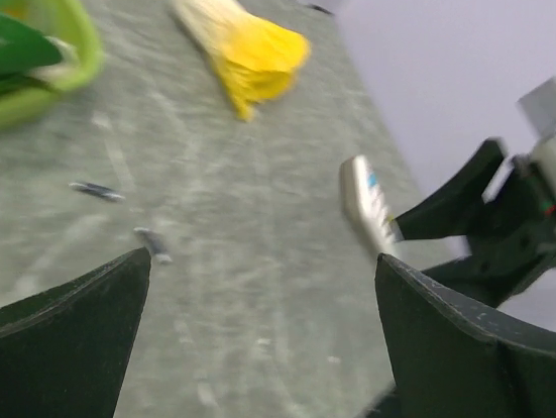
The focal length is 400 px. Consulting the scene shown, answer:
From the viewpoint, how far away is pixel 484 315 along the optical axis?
0.092 metres

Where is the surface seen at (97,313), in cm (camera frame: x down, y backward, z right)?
(2.8, -10.7, -4.9)

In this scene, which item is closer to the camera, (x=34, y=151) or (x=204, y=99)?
(x=34, y=151)

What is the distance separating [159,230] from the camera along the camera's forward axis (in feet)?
1.342

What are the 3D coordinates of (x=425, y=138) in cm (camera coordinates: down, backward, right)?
(-14.8, -83.3, 31.1)

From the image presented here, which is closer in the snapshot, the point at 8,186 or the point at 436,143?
the point at 8,186

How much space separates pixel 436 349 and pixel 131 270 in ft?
0.319

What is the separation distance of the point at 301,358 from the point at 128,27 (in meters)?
0.460

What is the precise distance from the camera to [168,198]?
43.1 cm

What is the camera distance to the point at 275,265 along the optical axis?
0.487 m

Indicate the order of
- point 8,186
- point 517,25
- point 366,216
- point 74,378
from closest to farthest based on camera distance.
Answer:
1. point 74,378
2. point 366,216
3. point 8,186
4. point 517,25

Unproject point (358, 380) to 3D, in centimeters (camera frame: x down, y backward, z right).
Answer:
(21.5, -49.2, 10.1)

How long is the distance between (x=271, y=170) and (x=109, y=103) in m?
0.223

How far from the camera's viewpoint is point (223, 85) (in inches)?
22.31

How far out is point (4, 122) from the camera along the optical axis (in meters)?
0.320

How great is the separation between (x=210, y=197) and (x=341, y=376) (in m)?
0.269

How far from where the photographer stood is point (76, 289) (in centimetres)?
10.2

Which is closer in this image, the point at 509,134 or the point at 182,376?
the point at 182,376

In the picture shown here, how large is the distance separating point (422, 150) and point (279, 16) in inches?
15.72

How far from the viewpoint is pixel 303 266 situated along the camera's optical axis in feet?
1.692

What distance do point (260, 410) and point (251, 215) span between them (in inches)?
8.70

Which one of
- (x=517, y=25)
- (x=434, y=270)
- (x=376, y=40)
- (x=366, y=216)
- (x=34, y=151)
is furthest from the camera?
(x=376, y=40)

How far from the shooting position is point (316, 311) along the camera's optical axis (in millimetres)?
496
